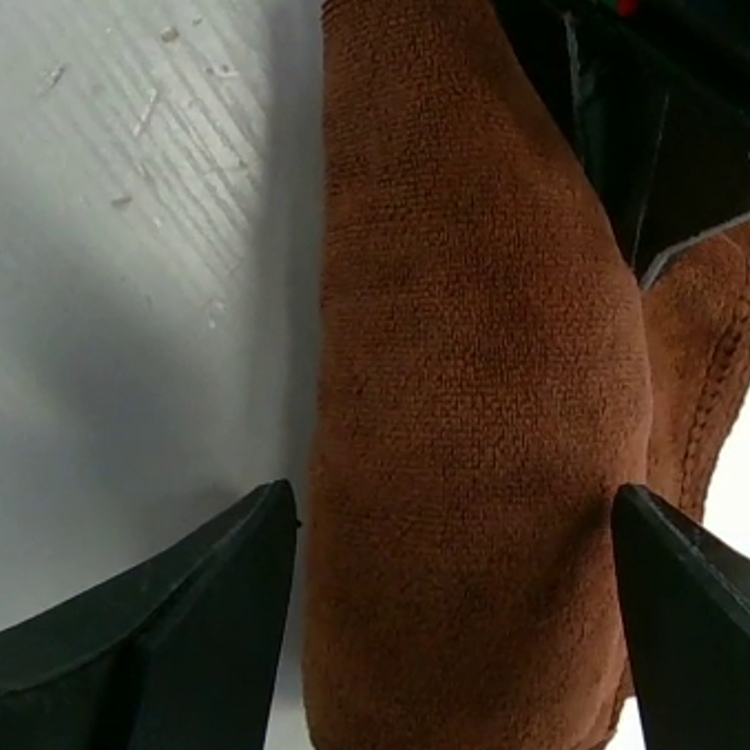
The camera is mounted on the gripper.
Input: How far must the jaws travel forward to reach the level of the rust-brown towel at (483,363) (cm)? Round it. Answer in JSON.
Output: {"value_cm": 2}
